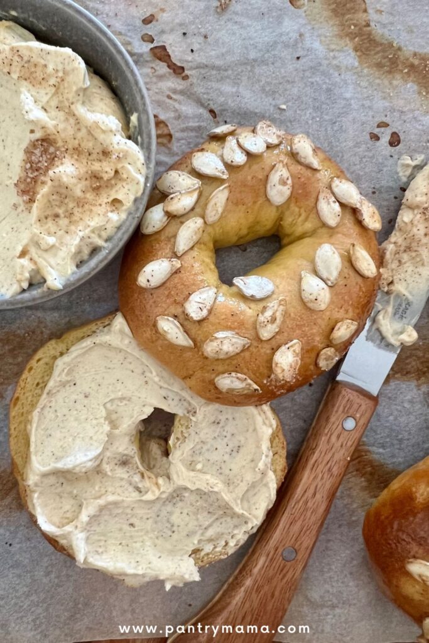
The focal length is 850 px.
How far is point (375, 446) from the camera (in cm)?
36.6
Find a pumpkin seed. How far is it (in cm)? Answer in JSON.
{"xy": [236, 383], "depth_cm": 31.2}
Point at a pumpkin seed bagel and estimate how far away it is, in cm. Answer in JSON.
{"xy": [275, 292], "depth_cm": 31.4}
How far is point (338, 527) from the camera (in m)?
0.368
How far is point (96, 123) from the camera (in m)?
0.288
